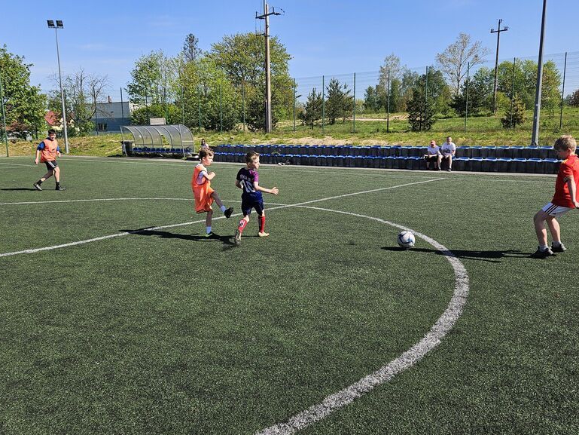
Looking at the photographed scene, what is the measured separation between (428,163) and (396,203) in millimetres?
11494

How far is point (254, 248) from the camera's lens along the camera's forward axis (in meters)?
7.06

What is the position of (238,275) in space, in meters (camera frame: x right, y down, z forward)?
(-0.60, 0.68, 5.73)

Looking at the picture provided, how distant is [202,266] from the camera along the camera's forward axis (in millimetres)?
6115

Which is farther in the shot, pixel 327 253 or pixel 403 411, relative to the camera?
pixel 327 253

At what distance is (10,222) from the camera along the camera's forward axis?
30.0ft

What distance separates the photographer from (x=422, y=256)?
657 centimetres

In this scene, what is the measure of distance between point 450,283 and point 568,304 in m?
1.13

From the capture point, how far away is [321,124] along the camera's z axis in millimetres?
36566

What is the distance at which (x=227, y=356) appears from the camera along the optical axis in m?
3.70

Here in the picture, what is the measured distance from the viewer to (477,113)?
30892 mm

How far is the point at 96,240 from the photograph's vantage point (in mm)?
7524

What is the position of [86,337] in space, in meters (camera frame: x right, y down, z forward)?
(-1.69, 0.99, 4.04)

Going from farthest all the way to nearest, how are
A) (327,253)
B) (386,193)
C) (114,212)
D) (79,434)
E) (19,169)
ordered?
(19,169), (386,193), (114,212), (327,253), (79,434)

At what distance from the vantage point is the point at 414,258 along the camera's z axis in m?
6.48

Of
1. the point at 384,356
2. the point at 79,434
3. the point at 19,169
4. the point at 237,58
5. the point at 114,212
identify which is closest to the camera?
the point at 79,434

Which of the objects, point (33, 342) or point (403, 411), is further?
point (33, 342)

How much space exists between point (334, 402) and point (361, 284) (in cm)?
242

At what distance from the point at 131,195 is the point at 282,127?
29.8 metres

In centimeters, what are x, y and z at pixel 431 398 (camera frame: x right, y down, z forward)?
(90, 114, 311)

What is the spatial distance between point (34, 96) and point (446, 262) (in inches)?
1728

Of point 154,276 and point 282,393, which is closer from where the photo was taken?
point 282,393

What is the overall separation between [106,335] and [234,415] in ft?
5.48
